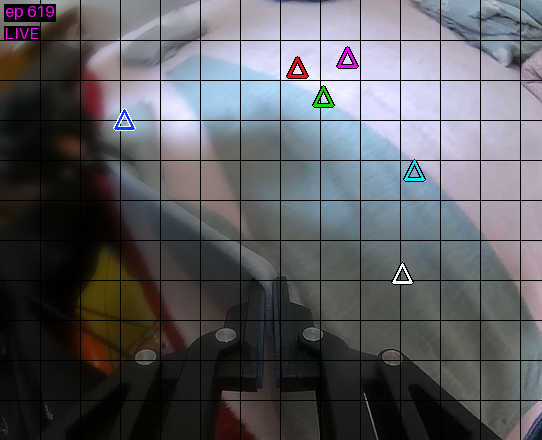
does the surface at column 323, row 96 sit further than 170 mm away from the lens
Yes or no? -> Yes
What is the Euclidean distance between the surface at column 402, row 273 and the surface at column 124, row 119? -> 459 mm
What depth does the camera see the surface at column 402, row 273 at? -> 203 mm
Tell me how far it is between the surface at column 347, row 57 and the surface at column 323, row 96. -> 148 mm
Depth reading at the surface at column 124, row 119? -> 369 mm
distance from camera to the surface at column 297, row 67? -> 381 mm
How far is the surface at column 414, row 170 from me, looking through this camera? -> 253 mm
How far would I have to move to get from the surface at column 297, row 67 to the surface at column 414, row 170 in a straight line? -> 266 mm
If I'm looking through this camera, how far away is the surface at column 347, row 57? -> 388 mm
